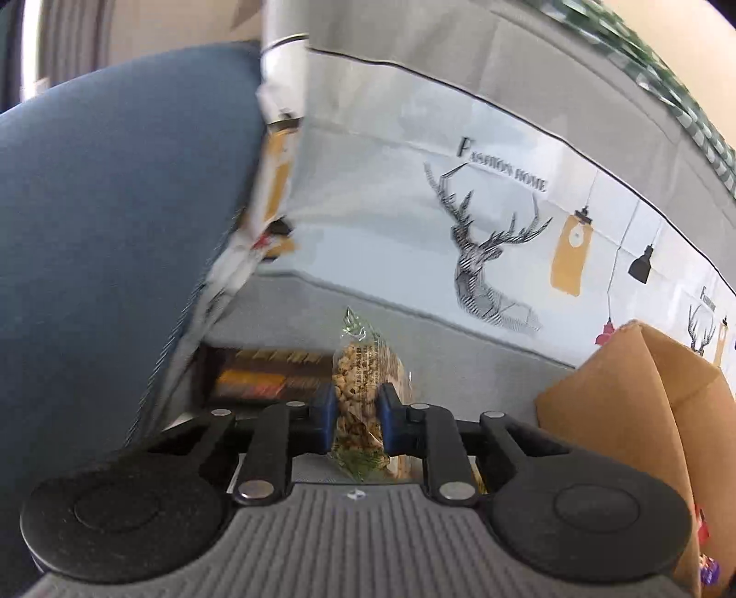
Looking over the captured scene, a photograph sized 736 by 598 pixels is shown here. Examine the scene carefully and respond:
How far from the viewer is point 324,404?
110mm

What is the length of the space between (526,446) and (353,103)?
1.237ft

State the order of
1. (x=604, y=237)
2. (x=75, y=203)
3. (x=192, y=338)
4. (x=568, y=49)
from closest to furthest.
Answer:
(x=75, y=203)
(x=192, y=338)
(x=568, y=49)
(x=604, y=237)

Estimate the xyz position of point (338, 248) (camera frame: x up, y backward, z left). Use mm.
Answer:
(62, -359, 22)

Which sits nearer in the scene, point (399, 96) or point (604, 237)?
point (399, 96)

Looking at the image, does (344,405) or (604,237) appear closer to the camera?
(344,405)

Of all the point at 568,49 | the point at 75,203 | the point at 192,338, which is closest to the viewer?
the point at 75,203

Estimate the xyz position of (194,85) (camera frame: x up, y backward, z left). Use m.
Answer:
(0.165, -0.194, 0.123)

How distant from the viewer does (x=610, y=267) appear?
1.411 ft

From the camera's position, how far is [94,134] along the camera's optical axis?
11.5cm

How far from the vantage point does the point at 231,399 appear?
207mm

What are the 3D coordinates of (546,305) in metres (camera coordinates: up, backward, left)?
(0.002, -0.409, -0.250)

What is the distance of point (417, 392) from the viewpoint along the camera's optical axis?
26.9 centimetres

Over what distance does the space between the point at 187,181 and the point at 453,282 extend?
30.0 centimetres

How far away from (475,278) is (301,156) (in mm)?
254

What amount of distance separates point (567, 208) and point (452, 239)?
18.6 centimetres

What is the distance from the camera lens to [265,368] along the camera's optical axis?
0.227 metres

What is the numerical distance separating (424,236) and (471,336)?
0.432 feet

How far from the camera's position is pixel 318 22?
0.278 meters

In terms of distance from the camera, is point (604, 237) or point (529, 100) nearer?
point (529, 100)

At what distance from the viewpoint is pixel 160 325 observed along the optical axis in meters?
0.170

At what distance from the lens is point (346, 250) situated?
1.183 feet
